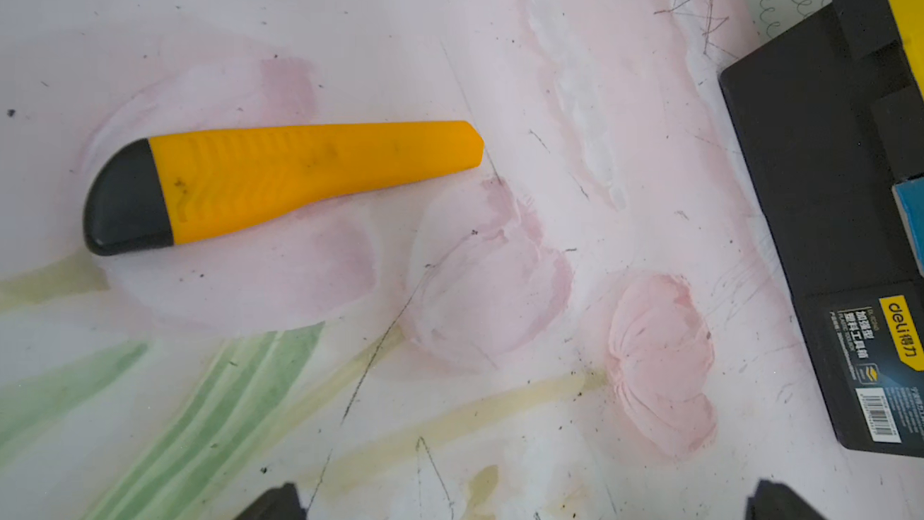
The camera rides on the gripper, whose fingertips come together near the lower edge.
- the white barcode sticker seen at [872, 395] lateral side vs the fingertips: right
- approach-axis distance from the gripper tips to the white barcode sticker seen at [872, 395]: 227mm
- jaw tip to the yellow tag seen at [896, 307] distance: 382mm
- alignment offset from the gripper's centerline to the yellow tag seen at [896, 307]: right by 279mm and down by 112mm
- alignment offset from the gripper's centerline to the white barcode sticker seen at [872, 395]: right by 278mm and down by 185mm
